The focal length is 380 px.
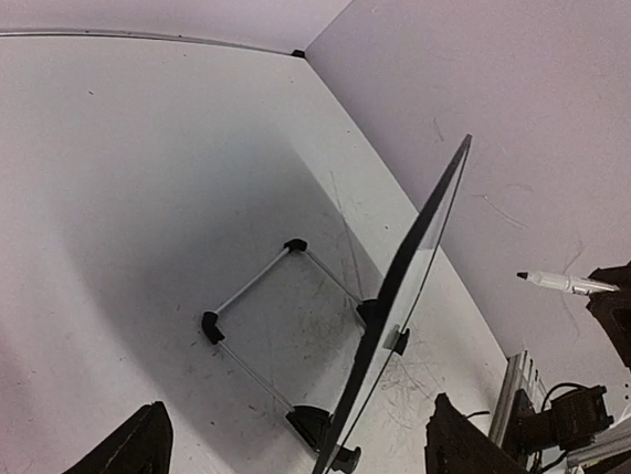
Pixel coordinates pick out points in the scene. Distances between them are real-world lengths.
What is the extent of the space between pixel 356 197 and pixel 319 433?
1.107 feet

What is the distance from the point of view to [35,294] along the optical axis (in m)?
0.197

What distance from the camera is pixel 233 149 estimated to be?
0.405m

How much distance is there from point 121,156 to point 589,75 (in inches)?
25.88

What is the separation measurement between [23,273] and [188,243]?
13.9 centimetres

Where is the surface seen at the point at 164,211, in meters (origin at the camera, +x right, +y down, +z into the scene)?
(-0.128, -0.022, 0.302)

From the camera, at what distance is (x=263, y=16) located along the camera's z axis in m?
0.549

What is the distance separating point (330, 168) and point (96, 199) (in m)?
0.333

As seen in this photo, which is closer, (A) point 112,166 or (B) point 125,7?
(A) point 112,166

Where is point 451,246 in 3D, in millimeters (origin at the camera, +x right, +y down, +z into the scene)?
(247, 18, 654)

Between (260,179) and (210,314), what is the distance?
18.1cm

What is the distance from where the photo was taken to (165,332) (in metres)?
0.251

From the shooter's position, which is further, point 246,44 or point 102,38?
point 246,44

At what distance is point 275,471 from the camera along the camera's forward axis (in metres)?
0.246

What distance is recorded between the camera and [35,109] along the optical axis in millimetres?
253

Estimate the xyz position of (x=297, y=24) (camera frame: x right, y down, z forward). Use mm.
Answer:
(-30, -394, 623)

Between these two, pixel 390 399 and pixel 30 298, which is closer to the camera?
pixel 30 298

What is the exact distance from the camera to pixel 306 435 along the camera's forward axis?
0.272 metres

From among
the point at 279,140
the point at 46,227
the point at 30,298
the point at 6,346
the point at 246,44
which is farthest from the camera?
the point at 246,44

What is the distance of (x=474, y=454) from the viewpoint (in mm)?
67

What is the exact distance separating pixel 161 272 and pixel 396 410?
27.4cm

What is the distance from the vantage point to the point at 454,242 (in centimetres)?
65.1

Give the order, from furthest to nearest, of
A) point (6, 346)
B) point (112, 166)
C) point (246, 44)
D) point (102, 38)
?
point (246, 44) → point (102, 38) → point (112, 166) → point (6, 346)
